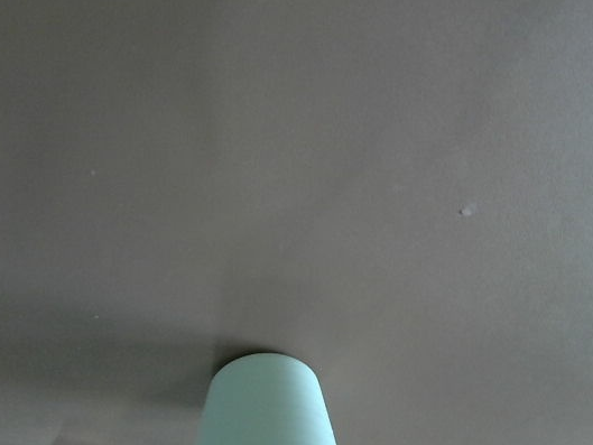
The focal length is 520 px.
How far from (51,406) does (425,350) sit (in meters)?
0.200

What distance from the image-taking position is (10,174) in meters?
0.198

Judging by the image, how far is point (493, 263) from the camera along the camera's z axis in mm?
241

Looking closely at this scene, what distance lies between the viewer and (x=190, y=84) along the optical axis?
18.3cm

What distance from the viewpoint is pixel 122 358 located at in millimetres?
259

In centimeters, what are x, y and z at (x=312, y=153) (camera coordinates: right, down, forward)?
(0.6, -2.7, 20.1)

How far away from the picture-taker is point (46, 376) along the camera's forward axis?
26.3 centimetres

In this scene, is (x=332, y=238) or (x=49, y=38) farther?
(x=332, y=238)

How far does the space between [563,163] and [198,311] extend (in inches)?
6.80

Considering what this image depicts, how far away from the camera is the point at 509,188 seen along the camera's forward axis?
8.54 inches

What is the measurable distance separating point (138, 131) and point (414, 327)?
0.532 ft

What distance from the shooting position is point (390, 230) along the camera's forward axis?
225 millimetres

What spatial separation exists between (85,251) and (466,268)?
0.170m

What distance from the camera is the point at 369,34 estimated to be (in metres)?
0.177

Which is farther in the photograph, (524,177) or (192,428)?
(192,428)

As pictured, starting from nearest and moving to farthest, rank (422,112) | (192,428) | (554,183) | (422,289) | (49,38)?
(49,38), (422,112), (554,183), (422,289), (192,428)

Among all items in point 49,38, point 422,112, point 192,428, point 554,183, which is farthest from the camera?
point 192,428

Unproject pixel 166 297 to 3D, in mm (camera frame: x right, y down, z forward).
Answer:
(-59, 34, 238)

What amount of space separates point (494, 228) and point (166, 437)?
0.708 feet

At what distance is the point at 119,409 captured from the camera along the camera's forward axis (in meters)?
0.282

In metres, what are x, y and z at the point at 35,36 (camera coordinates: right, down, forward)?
(-0.084, -0.060, 0.171)

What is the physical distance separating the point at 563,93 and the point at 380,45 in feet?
0.245

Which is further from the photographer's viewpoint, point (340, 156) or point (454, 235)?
point (454, 235)
